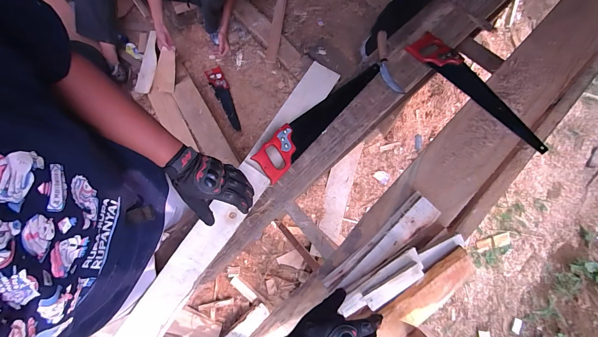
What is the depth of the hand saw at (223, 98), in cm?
150.1
